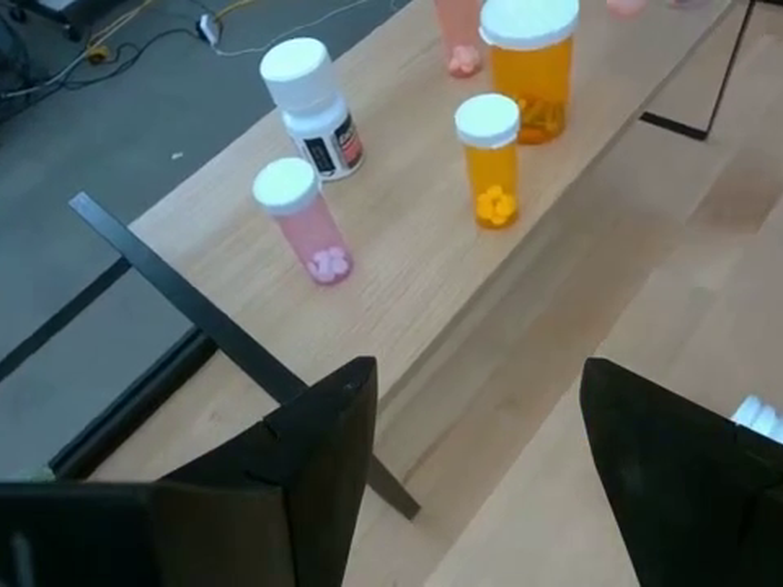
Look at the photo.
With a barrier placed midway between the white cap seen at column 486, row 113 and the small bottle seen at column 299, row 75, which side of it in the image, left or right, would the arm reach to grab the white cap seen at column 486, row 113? right
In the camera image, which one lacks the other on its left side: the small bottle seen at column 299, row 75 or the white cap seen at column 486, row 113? the small bottle
